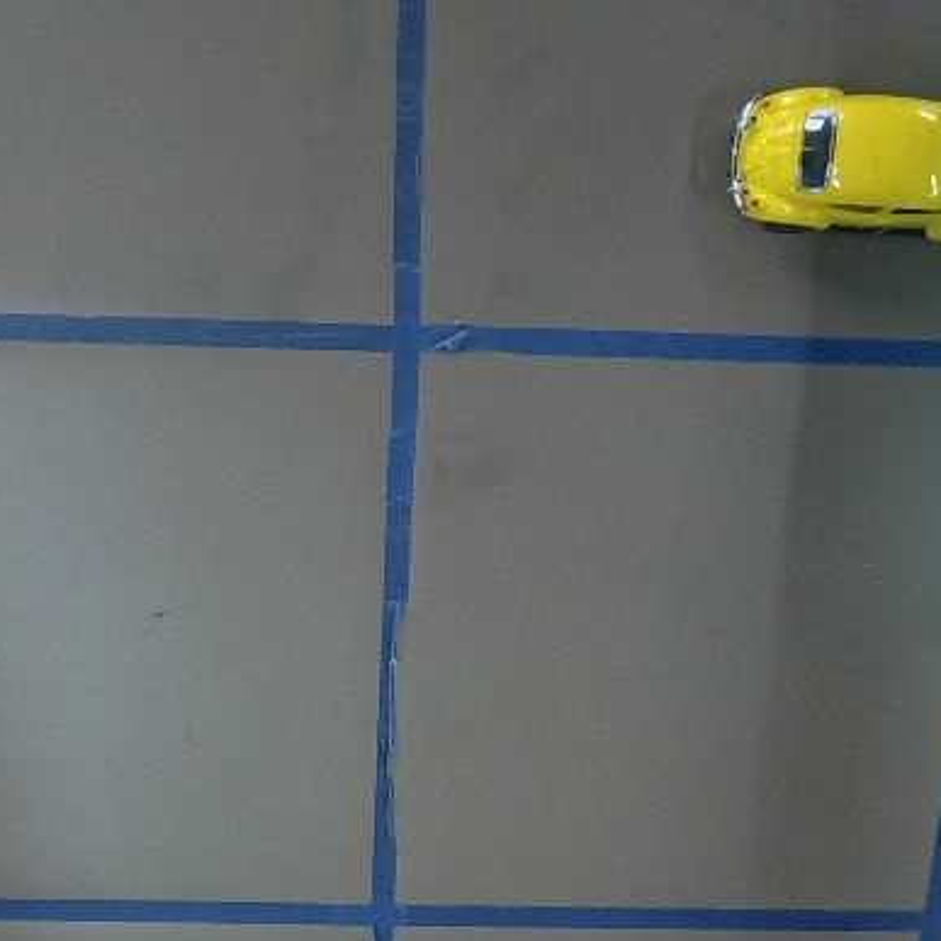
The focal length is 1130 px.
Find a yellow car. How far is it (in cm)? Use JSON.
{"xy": [823, 159], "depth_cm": 39.0}
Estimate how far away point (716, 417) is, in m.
0.439
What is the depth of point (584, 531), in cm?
44.8
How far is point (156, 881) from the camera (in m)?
0.477
